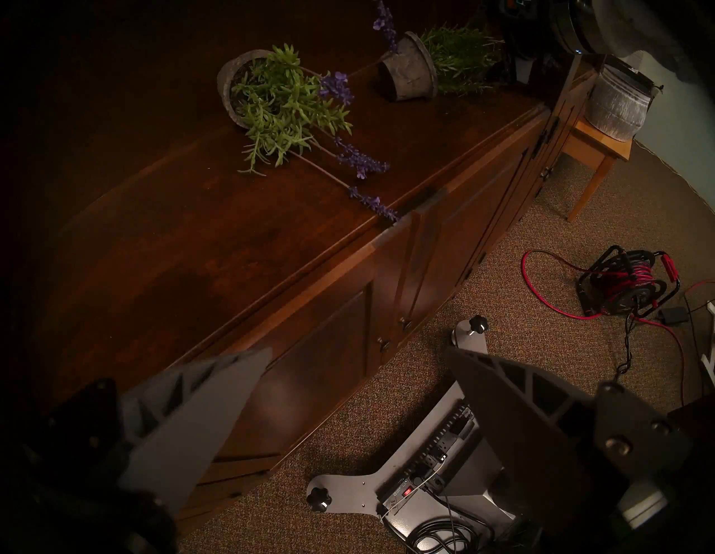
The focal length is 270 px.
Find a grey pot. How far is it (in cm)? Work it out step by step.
Pixel: (410, 68)
Opposite edges: (397, 43), (417, 97)
Apparent size = √((417 − 397)² + (97 − 43)²) = 58 px
Physical size ≈ 7.8 cm
Distance = focal length × physical size ÷ apparent size = 270 × 7.8 ÷ 58 = 36.3 cm
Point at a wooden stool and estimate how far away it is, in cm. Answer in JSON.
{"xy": [594, 148], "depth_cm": 98.9}
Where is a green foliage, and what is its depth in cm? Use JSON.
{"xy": [462, 52], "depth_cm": 32.7}
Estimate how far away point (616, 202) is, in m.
1.380
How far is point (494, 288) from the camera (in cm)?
108.0
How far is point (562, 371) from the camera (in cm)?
89.8
